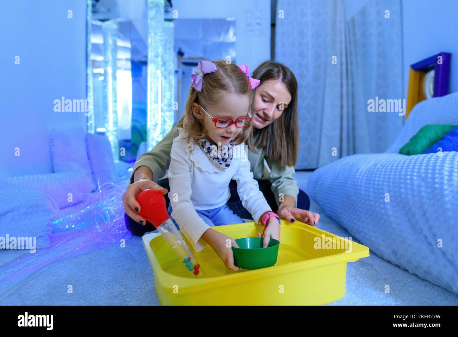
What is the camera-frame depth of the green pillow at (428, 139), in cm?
136.6
